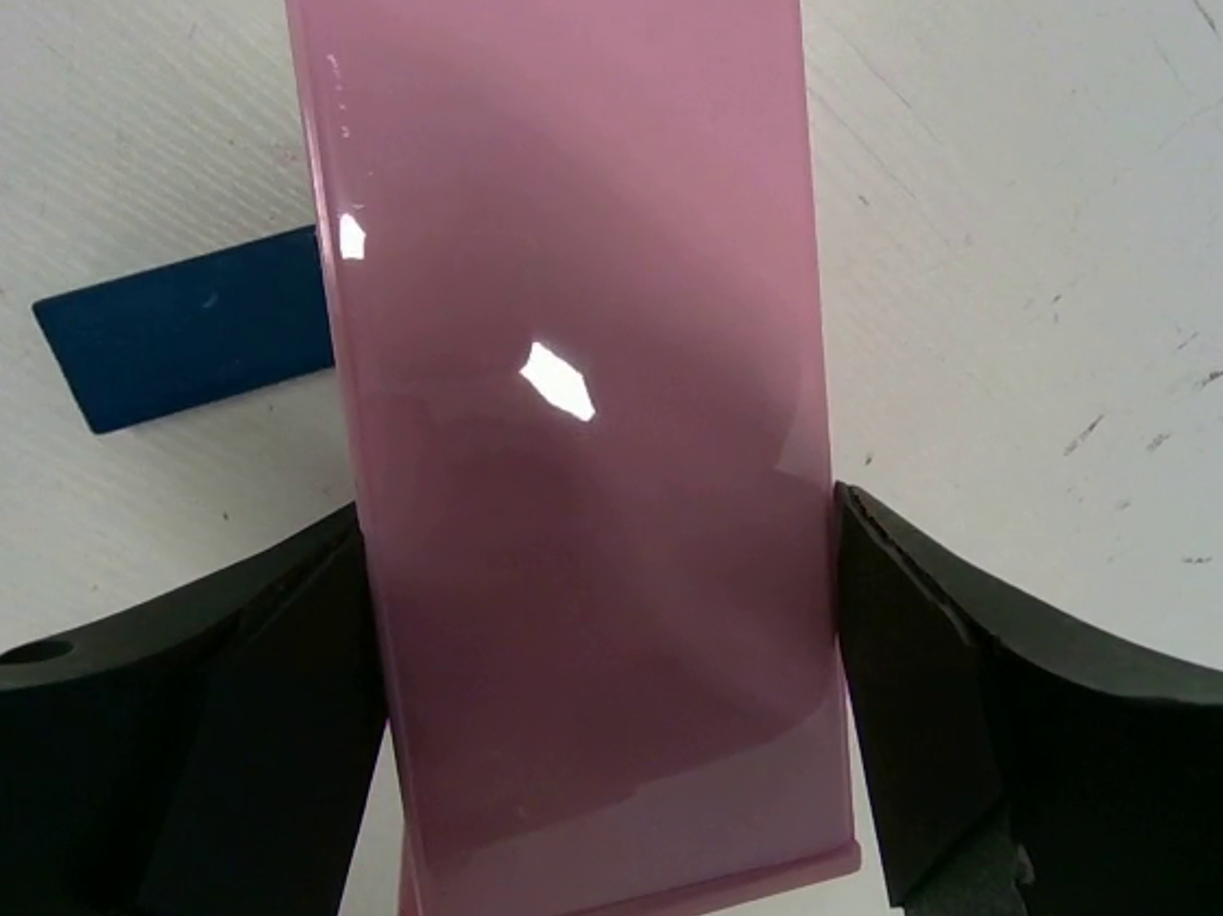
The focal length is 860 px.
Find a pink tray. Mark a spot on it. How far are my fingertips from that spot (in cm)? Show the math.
Where the fingertips would meet: pixel (627, 503), depth ≈ 14.9 cm
Pink tray: pixel (548, 66), depth ≈ 11.1 cm
Ahead = object depth - fingertip depth = 11.1 - 14.9 = -3.8 cm
Right of the fingertips ≈ -0.9 cm
Down from the fingertips ≈ -6.1 cm
Total distance = √(ahead² + right² + down²) = √((-3.8)² + (-0.9)² + (-6.1)²) = 7.2 cm
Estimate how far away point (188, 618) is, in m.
0.086
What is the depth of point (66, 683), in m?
0.062
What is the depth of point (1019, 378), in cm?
23.2
